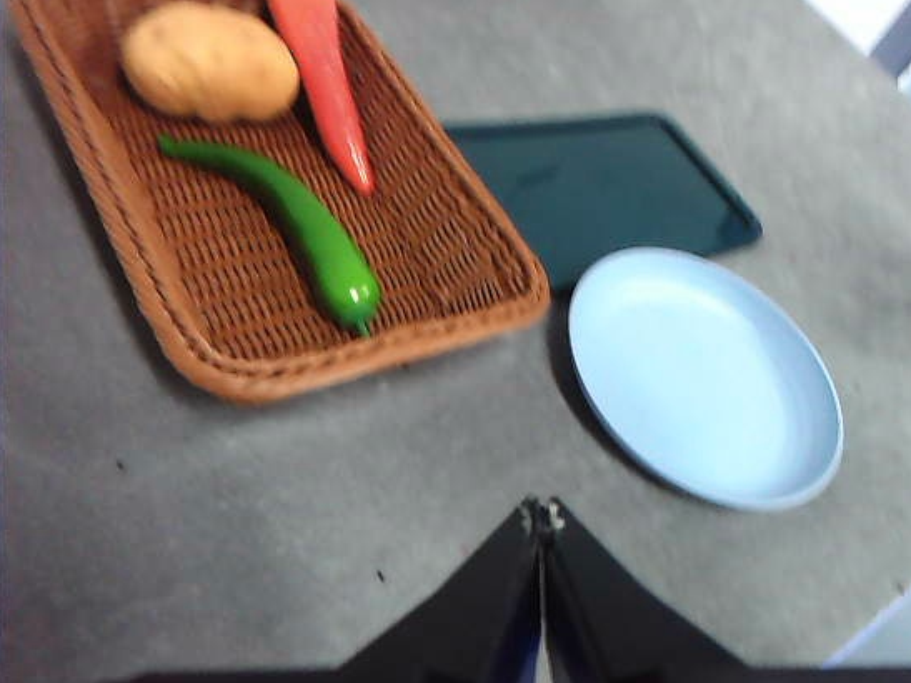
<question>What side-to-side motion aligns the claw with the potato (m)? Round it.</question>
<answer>Best guess: 0.18 m left.</answer>
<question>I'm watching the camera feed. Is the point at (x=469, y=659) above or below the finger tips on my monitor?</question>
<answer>The point at (x=469, y=659) appears below the finger tips in the image.</answer>
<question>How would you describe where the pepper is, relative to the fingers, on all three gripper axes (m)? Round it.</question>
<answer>Estimate: 0.13 m left, 0.00 m up and 0.29 m forward.</answer>
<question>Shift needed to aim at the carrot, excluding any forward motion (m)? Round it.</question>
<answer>Roughly 0.13 m left and 0.08 m up.</answer>
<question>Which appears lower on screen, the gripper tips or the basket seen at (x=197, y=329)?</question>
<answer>The gripper tips are lower in the picture.</answer>
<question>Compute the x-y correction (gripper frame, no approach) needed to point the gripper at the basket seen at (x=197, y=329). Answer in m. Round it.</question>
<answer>To line the gripper up with the basket seen at (x=197, y=329) in its own frame, it should move 0.14 m left and 0.02 m down.</answer>
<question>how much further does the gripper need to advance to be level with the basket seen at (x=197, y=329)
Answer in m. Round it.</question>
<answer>Approximately 0.18 m.</answer>
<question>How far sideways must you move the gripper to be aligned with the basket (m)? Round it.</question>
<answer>Probably 0.14 m left.</answer>
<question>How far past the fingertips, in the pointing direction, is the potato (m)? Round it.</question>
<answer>About 0.33 m.</answer>
